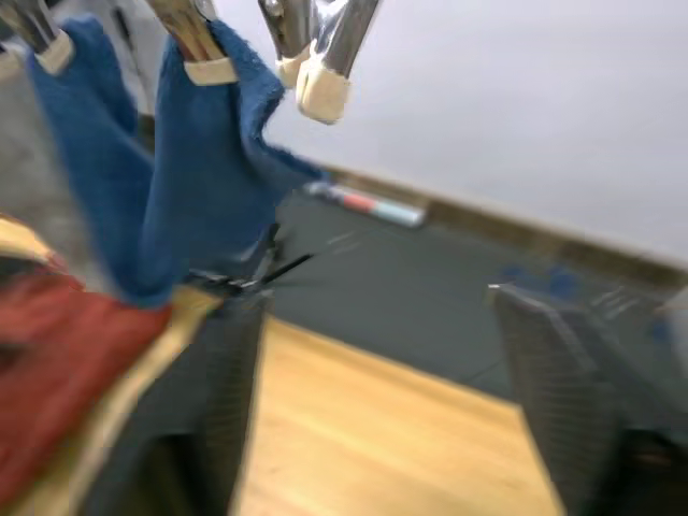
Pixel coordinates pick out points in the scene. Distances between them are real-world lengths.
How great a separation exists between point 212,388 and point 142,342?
10.38 inches

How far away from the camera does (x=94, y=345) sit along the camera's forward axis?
11.39 inches

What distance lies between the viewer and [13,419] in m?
0.262

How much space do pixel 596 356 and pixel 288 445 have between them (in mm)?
214

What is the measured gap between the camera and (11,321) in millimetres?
315

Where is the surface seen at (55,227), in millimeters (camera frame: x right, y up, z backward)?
(-178, 17, -256)

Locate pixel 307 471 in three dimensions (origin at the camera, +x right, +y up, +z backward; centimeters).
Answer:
(-2.0, -12.2, -23.4)

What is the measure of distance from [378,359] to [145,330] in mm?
167

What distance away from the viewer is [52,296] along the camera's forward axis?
0.326 meters

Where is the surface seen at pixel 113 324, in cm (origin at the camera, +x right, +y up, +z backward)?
(-16.6, -5.0, -29.9)

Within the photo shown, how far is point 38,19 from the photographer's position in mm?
186

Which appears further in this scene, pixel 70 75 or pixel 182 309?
pixel 182 309

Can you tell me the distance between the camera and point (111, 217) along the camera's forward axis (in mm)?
252

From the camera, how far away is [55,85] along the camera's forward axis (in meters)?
0.205

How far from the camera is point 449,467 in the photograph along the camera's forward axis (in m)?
0.221

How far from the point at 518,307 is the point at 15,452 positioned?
30.2cm

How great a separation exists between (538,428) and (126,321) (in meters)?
0.292

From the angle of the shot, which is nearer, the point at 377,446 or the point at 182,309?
the point at 377,446

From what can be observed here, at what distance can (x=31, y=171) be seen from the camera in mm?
228
